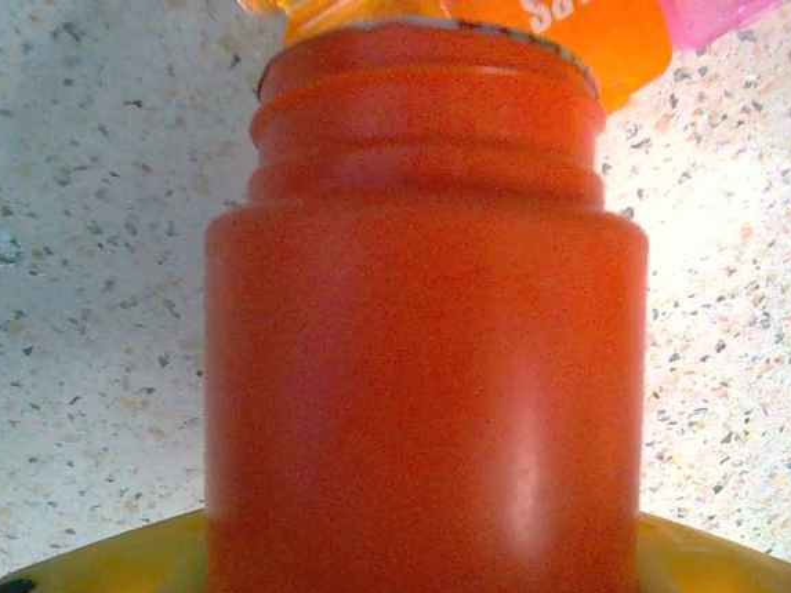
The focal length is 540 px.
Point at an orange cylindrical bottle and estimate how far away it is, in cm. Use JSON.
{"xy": [427, 283], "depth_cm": 4.9}
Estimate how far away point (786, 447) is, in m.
0.154
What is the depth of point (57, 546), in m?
0.143
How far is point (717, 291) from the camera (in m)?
0.133
